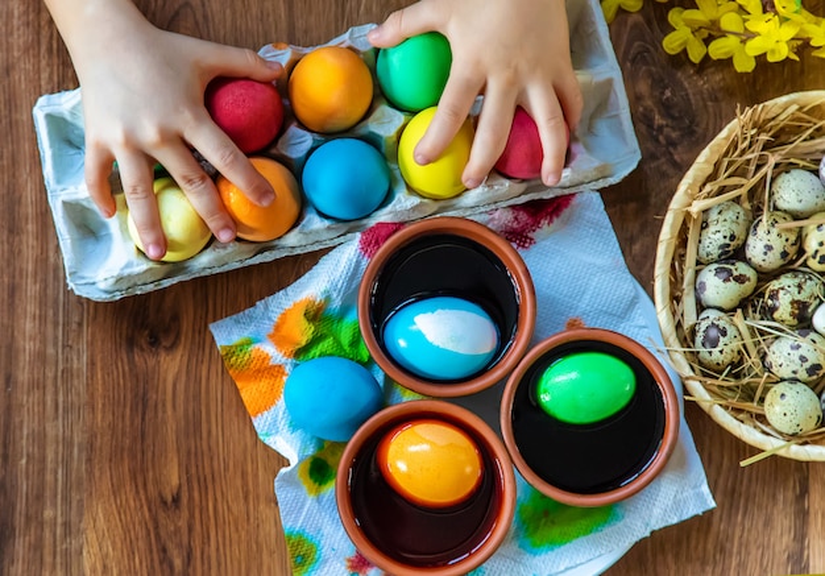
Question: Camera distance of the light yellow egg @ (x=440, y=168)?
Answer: 73.7 cm.

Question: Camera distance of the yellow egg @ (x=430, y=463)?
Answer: 71.1 cm.

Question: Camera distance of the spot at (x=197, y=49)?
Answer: 73.7 cm.

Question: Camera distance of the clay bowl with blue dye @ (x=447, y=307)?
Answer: 72.5 cm.

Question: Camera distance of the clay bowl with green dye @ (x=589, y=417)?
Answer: 72.8 cm.

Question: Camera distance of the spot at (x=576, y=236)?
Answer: 77.3 cm.

